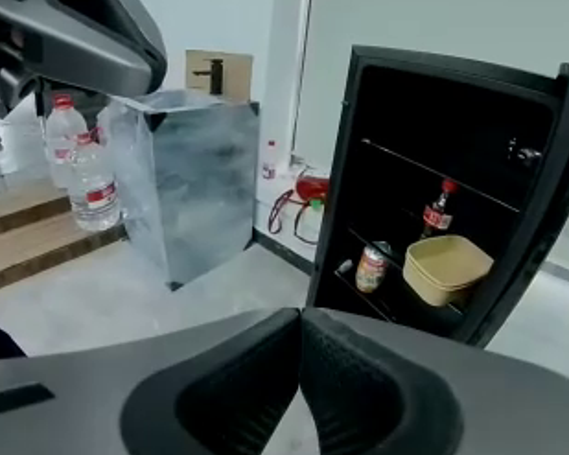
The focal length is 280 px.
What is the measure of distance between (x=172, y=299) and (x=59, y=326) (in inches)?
20.46

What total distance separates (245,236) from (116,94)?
1430 millimetres

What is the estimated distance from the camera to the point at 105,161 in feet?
4.343

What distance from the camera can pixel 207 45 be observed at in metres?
1.294

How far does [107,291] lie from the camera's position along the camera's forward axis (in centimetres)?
123.9

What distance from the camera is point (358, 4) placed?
0.933 metres

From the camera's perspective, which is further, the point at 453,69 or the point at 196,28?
the point at 196,28

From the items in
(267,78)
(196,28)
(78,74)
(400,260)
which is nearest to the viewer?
(78,74)

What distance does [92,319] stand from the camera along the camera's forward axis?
3.625 ft

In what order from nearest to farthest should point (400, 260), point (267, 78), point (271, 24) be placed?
point (400, 260) < point (271, 24) < point (267, 78)

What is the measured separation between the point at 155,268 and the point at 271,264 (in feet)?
1.964

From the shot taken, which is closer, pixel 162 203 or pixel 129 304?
pixel 162 203

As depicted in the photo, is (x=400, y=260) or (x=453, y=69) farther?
(x=400, y=260)

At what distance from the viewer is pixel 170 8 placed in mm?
1388

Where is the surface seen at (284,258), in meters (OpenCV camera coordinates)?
(-0.001, 0.173, 1.546)

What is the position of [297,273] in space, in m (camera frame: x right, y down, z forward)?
(0.067, 0.244, 1.480)

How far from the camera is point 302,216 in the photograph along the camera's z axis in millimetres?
1298

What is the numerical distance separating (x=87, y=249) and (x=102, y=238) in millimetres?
103

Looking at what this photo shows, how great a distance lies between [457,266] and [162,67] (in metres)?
0.590

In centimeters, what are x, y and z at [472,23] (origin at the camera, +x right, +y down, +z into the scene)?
(68.3, -71.2, 70.3)

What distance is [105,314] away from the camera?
44.85 inches

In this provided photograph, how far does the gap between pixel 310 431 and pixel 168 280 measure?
0.862m

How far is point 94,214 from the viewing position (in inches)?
54.04
